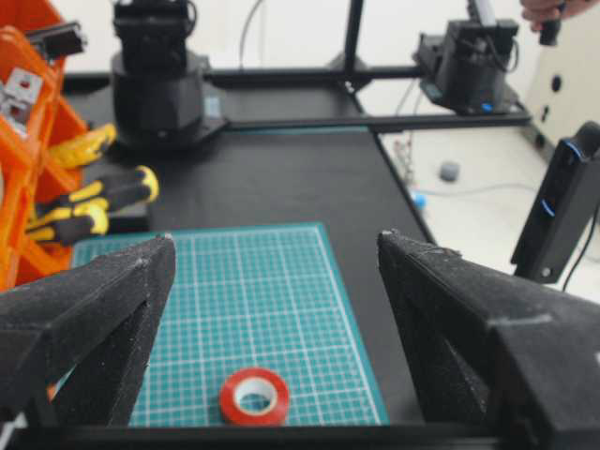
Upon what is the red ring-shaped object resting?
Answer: It is resting on a green mat marked with a grid of pale lines.
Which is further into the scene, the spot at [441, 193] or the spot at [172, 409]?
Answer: the spot at [441, 193]
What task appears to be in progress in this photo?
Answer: The gripper appears to be positioned over a work surface, possibly to pick up the small ring-shaped object, although the task is not certain.
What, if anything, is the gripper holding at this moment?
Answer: The gripper does not appear to be holding anything, as the space between its open jaws is empty.
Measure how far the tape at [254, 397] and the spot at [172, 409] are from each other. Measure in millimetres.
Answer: approximately 72 millimeters
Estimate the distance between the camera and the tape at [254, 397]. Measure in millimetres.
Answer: approximately 532 millimeters
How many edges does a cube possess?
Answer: Twelve edges.
